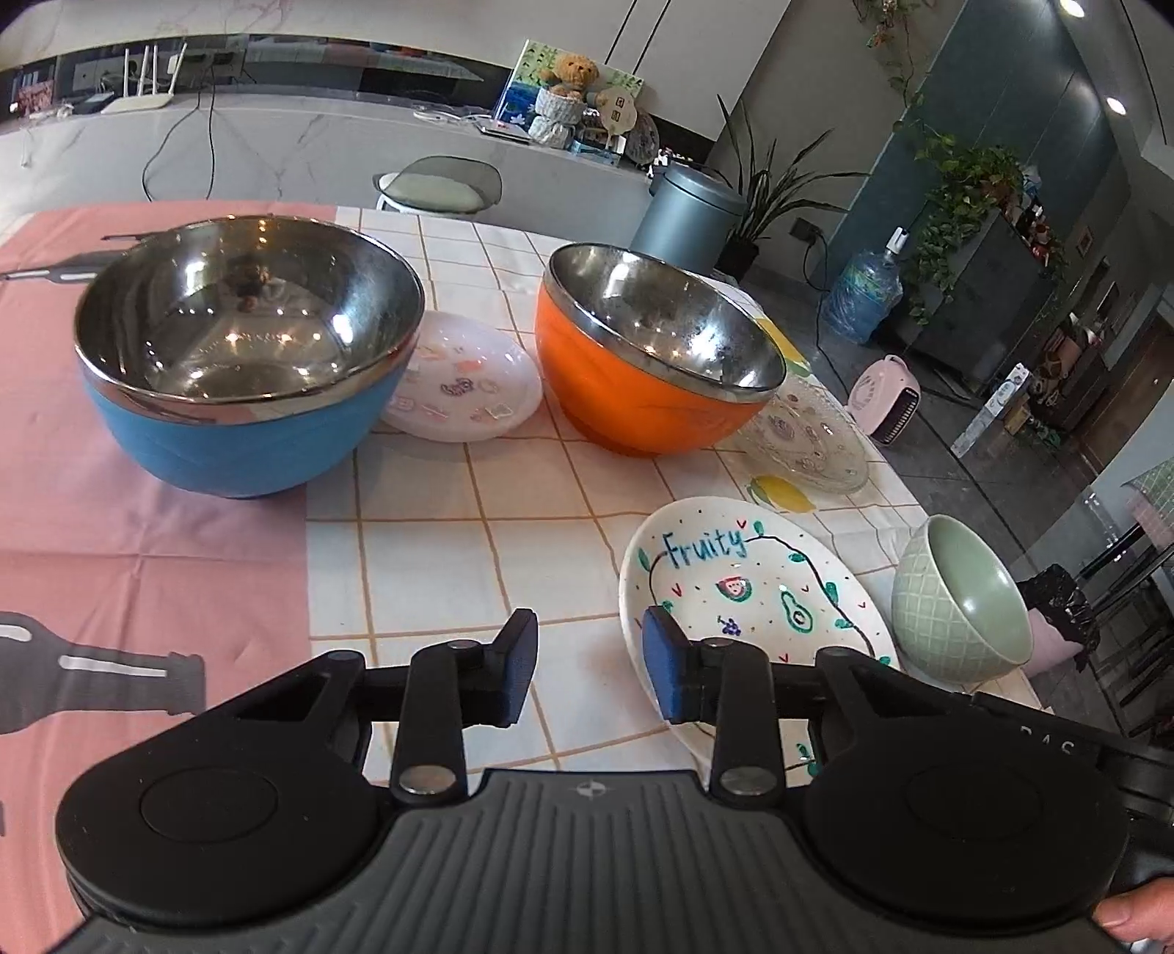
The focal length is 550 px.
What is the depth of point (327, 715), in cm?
6.9
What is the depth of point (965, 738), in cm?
5.7
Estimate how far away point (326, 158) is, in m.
1.064
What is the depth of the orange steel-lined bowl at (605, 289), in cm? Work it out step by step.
Actual size: about 11.8 cm
Edges: (537, 309), (756, 412)
Size in the image = sqrt((756 - 537)^2 + (412 - 309)^2) = 242 px
Distance from the camera = focal length * actual size / size in the image = 550 * 11.8 / 242 = 26.8 cm
